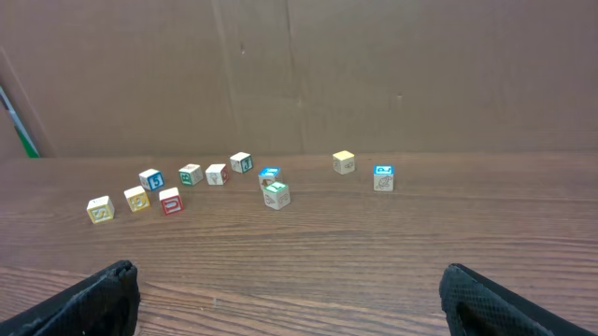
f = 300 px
**Question:** how far the surface at (569, 196) from the surface at (287, 75)
(A) 484 millimeters
(B) 241 millimeters
**Answer:** A

**Question:** For the surface at (254, 161) and the surface at (388, 91), whose distance to the camera is larger?
(A) the surface at (388, 91)
(B) the surface at (254, 161)
**Answer:** B

**Question:** Q: distance between the surface at (254, 161) and the surface at (566, 168)?
(A) 1067 millimeters
(B) 545 millimeters
**Answer:** B

**Question:** Say whether the surface at (569, 196) is located less than 200 millimeters from the camera that shot this.
(A) Yes
(B) No
**Answer:** B

